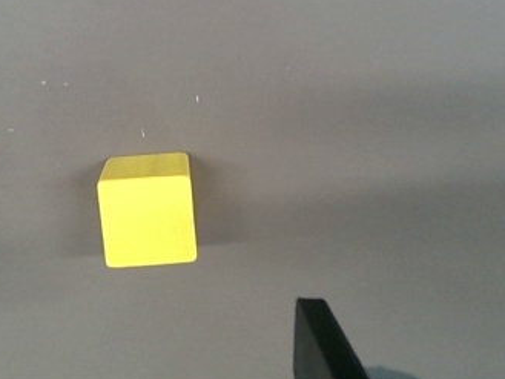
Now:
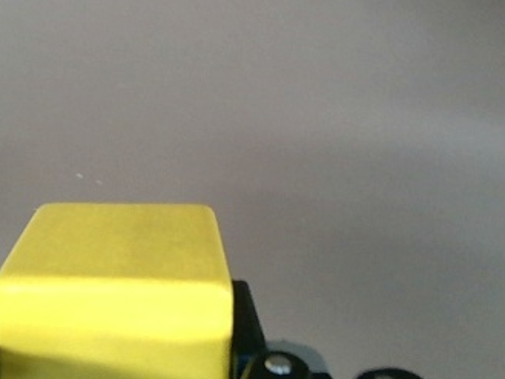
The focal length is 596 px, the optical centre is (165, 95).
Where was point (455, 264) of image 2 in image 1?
[468, 77]
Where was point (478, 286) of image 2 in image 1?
[499, 94]
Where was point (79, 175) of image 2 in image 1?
[51, 84]
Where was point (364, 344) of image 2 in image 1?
[394, 187]
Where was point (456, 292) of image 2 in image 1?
[477, 106]
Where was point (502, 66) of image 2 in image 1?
out of view
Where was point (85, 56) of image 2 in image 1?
out of view
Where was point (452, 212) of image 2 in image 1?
[449, 21]
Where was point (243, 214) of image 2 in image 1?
[229, 80]
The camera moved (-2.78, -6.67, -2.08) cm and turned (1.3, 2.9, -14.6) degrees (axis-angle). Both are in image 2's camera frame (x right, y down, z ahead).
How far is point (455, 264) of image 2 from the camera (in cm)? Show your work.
In image 1: (468, 77)
Lens distortion: small
Without the rotation = (468, 77) rotated by (-1.3, -2.9, 14.6) degrees = (425, 162)
Parallax in y = 162 - 264 = -102 px
Pixels from centre = 162 - 95 = 67 px
Depth = (focal length * move down - pixels from centre * move ahead) / parallax = (596 * (-6.67) - 67 * (-2.08)) / (-102) = (-3975.32 - (-139.36)) / (-102) = -3835.96 / (-102) = 37.6 cm
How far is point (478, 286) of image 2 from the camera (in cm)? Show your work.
In image 1: (499, 94)
Lens distortion: small
Without the rotation = (499, 94) rotated by (-1.3, -2.9, 14.6) degrees = (449, 186)
Parallax in y = 186 - 286 = -100 px
Pixels from centre = 186 - 95 = 91 px
Depth = (focal length * move down - pixels from centre * move ahead) / parallax = (596 * (-6.67) - 91 * (-2.08)) / (-100) = (-3975.32 - (-189.28)) / (-100) = -3786.04 / (-100) = 37.9 cm
